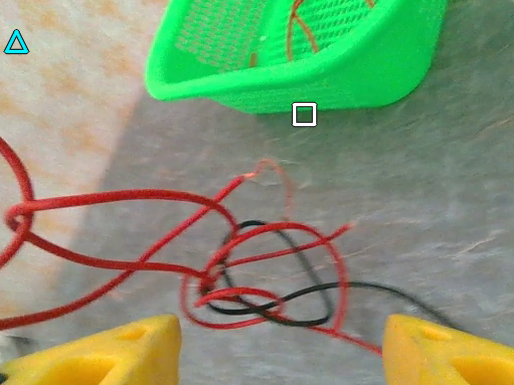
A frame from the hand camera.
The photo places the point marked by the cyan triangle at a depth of 575 millimeters.
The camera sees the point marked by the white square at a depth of 338 millimeters.
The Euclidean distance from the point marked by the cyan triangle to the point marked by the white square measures 474 millimeters.
